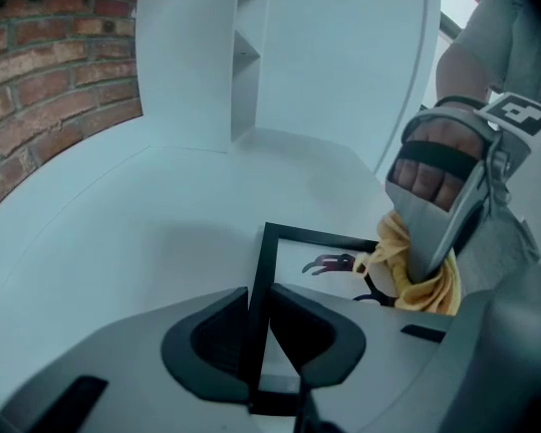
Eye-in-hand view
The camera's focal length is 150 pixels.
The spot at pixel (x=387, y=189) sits 13.6cm from the camera.
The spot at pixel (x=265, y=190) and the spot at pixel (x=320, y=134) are 43.4cm apart.
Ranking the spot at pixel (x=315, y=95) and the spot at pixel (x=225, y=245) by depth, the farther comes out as the spot at pixel (x=315, y=95).
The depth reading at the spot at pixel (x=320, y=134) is 49.9cm.
